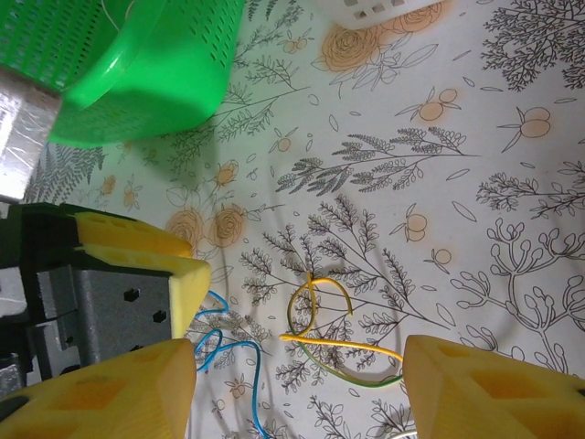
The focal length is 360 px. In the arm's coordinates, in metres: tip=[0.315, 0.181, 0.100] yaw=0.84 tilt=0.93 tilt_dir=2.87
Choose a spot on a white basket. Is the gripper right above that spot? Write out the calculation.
White basket: pixel (352, 14)
Where the gripper would land: (393, 353)
Error right in the image ≈ 0.007 m (measured parallel to the ground, though from here the point appears left of the landing spot)
Error up in the image ≈ 0.175 m
Image right, in the arm's axes = (cos(yaw), sin(yaw)) = (cos(0.84), sin(0.84)) = (0.667, 0.745)
Image up, in the arm's axes = (-sin(yaw), cos(yaw)) = (-0.745, 0.667)
Move = error right · image right + error up · image up = 0.007 · (0.667, 0.745) + 0.175 · (-0.745, 0.667) = (-0.126, 0.122) m
Target = tip + move = (0.315, 0.181) + (-0.126, 0.122) = (0.189, 0.303) m
Distance to move = √((-0.126)² + 0.122²) = 0.175 m
Lined up (within 0.02 m)? 0.175 ≥ 0.02, so no
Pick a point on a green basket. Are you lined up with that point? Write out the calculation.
Green basket: pixel (151, 78)
Where the gripper would land: (393, 353)
Error right in the image ≈ -0.102 m
Error up in the image ≈ 0.151 m
Image right, in the arm's axes = (cos(yaw), sin(yaw)) = (cos(0.84), sin(0.84)) = (0.667, 0.745)
Image up, in the arm's axes = (-sin(yaw), cos(yaw)) = (-0.745, 0.667)
Move = error right · image right + error up · image up = -0.102 · (0.667, 0.745) + 0.151 · (-0.745, 0.667) = (-0.181, 0.025) m
Target = tip + move = (0.315, 0.181) + (-0.181, 0.025) = (0.134, 0.206) m
Distance to move = √((-0.181)² + 0.025²) = 0.183 m
Lined up (within 0.02 m)? 0.183 ≥ 0.02, so no
